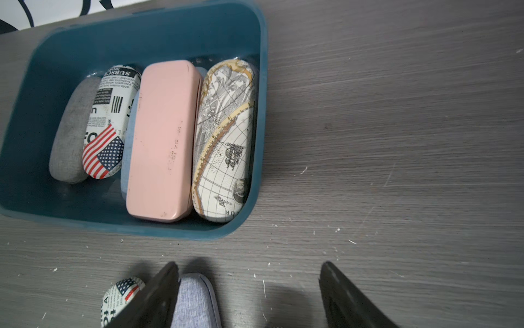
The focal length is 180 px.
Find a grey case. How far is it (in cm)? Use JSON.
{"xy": [71, 136], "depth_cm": 26.2}
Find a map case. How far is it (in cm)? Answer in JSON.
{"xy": [227, 141], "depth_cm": 17.6}
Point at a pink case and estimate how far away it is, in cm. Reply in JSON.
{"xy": [164, 141], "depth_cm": 19.5}
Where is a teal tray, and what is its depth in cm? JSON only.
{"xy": [262, 85], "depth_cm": 18.1}
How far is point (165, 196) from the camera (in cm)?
18.7
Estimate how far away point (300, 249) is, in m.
0.211
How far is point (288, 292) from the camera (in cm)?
20.5
